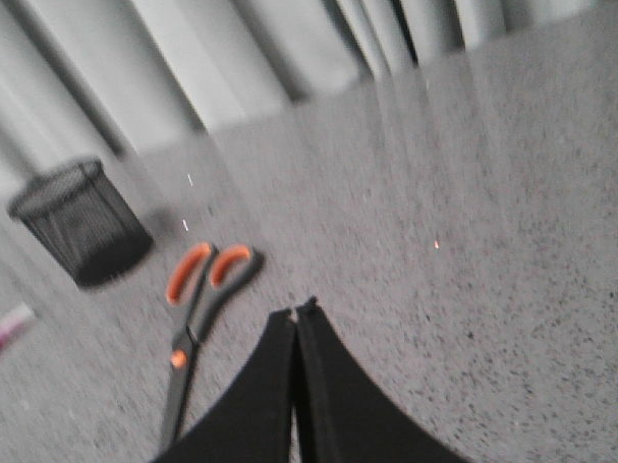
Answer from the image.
How much more forward travel do the fingers need to be level with the orange-lined scissor handle @ column 200, row 251? 29.2 cm
How much more forward travel do the fingers need to be level with the scissors? 25.9 cm
The orange-lined scissor handle @ column 200, row 251 left of the gripper? yes
How far to the side of the end effector does the scissors lie? 7.0 cm to the left
